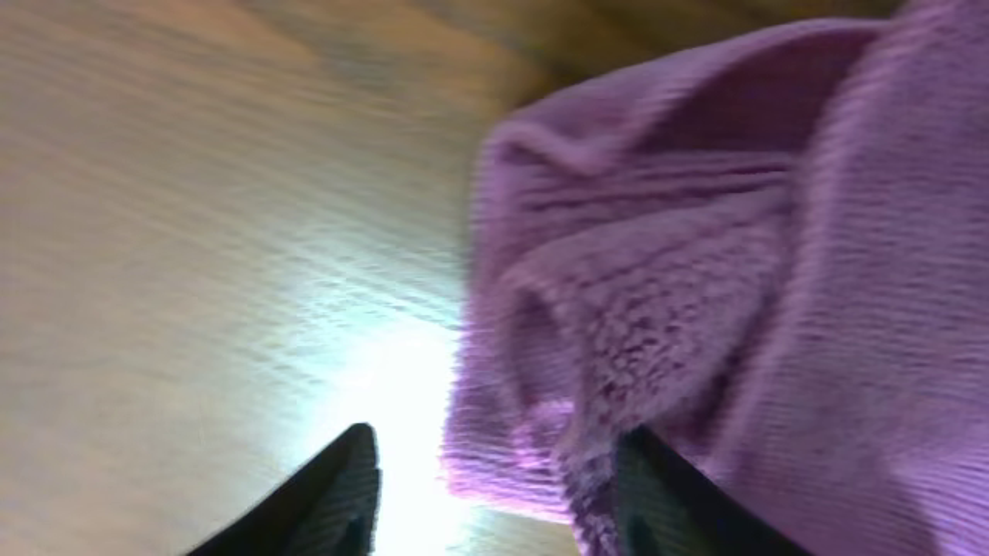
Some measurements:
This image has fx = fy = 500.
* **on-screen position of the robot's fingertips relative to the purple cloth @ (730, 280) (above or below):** below
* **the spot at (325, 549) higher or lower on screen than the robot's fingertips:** lower
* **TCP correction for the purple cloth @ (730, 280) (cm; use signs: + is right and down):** (4.4, -3.3)
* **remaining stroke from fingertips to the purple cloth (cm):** 1.1
